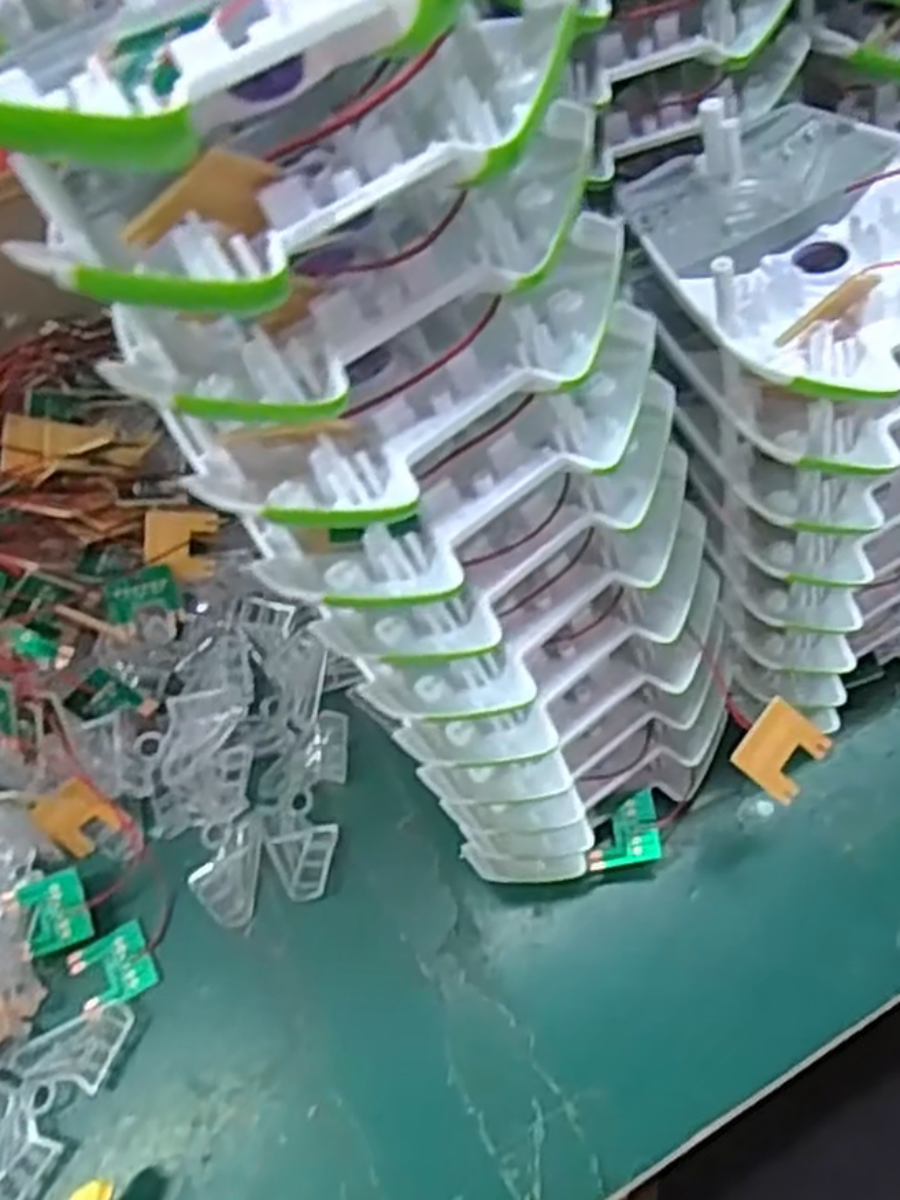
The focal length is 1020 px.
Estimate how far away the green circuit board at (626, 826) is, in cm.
35.8
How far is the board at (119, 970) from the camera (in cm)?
35.6
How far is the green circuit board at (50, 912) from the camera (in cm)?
35.6
